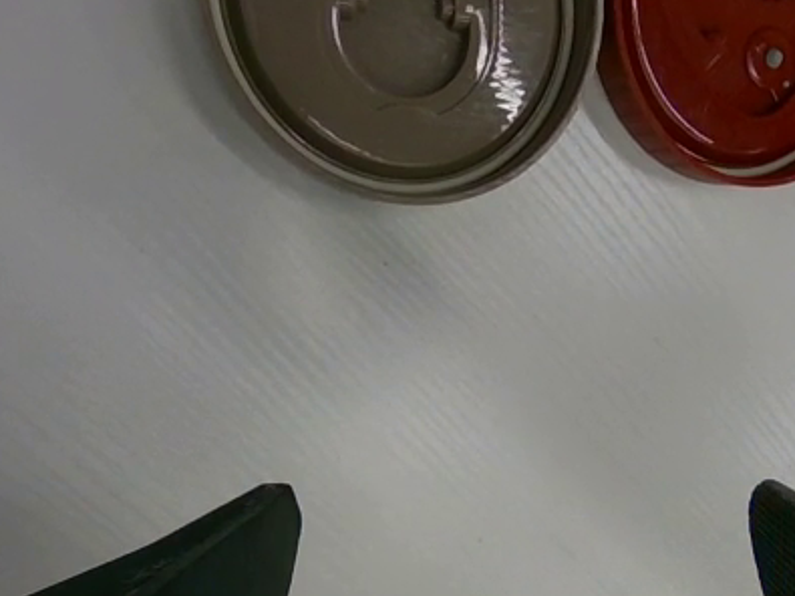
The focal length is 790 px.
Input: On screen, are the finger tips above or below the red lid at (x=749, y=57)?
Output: Below.
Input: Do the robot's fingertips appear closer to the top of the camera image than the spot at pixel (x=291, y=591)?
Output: Yes.
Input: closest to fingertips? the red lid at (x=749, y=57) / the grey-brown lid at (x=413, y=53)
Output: The grey-brown lid.
